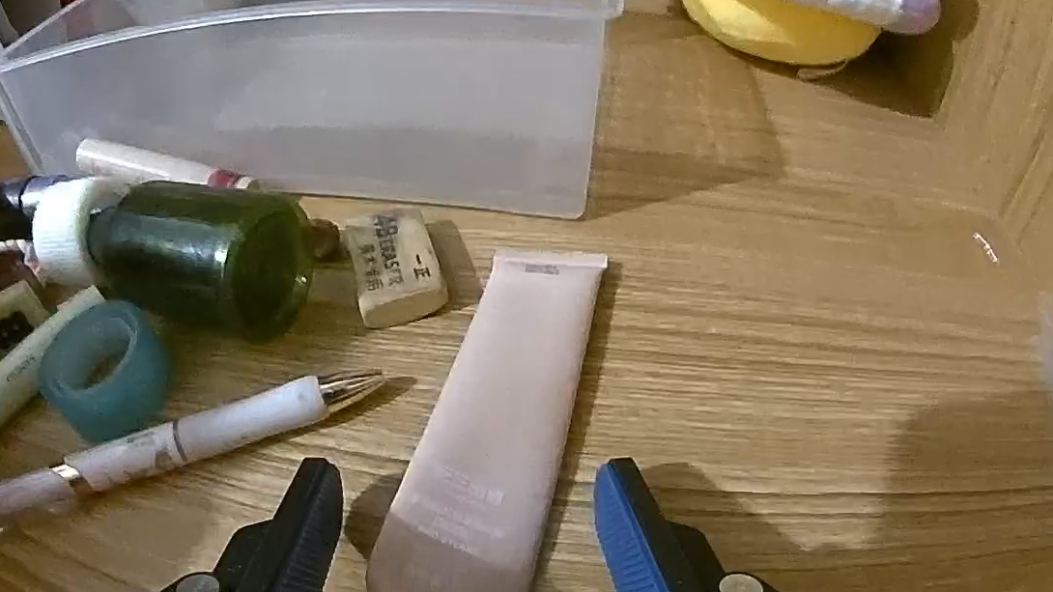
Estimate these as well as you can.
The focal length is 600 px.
If a scanner moves across this frame left to right, which of the green bottle near [205, 267] or the eraser gets scanned earlier? Answer: The green bottle.
Suppose the green bottle near [205, 267] and the eraser swapped spots. In the image, which side of the green bottle near [205, 267] would the eraser then be on: left or right? Answer: Left.
